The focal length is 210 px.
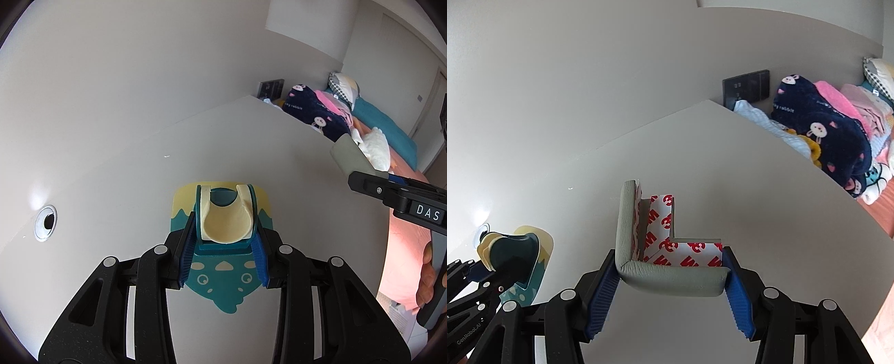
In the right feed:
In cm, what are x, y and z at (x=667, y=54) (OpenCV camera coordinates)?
(-0.6, -24.0, 34.3)

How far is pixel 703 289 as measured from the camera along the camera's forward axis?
0.087 meters

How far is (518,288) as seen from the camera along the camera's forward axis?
0.136 metres

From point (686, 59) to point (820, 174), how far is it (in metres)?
0.318

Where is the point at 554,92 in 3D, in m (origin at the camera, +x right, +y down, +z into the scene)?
(-0.188, -0.152, 0.286)

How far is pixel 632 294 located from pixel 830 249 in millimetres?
235

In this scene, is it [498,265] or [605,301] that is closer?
[605,301]

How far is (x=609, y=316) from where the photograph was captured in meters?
0.184

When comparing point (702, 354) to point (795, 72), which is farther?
point (795, 72)

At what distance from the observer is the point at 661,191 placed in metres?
0.288

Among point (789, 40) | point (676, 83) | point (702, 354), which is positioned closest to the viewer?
point (702, 354)

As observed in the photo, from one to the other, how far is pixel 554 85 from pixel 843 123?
0.589m

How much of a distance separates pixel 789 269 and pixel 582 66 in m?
0.404

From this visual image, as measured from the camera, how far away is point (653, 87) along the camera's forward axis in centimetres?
37.5

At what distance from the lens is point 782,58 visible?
47.7cm

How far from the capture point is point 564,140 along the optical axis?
34.6cm

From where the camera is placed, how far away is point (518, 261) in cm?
13.6

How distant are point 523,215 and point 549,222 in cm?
7.8

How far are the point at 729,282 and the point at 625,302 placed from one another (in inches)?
5.98

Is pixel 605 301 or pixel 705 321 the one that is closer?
pixel 605 301

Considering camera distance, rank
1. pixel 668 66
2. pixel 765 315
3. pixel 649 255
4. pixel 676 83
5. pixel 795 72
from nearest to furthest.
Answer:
1. pixel 765 315
2. pixel 649 255
3. pixel 668 66
4. pixel 676 83
5. pixel 795 72

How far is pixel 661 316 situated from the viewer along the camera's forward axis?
17.8 centimetres

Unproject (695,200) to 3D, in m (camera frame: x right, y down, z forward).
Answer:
(0.033, 0.023, 0.269)
